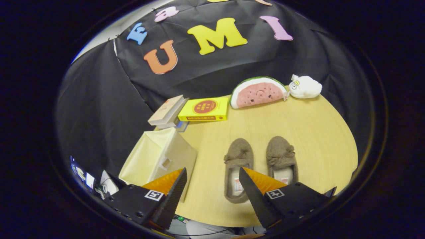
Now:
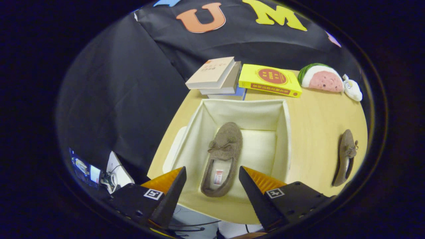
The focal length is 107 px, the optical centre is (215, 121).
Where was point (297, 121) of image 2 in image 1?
[217, 140]
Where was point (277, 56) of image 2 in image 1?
[222, 84]
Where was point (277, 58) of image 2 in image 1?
[223, 86]
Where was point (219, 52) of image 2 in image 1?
[177, 90]
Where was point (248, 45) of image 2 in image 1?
[197, 80]
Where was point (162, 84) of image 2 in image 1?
[140, 119]
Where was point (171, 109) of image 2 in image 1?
hidden
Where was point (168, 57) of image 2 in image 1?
[143, 96]
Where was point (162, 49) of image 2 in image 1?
[138, 89]
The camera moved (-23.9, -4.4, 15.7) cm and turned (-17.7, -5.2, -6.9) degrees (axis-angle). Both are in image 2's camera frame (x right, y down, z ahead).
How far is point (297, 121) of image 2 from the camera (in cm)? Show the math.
In image 1: (217, 140)
Lens distortion: too large to triangulate
Depth ≈ 29.4 cm
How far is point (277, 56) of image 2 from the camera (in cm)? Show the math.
In image 1: (222, 84)
Lens distortion: too large to triangulate
Depth ≈ 49.5 cm
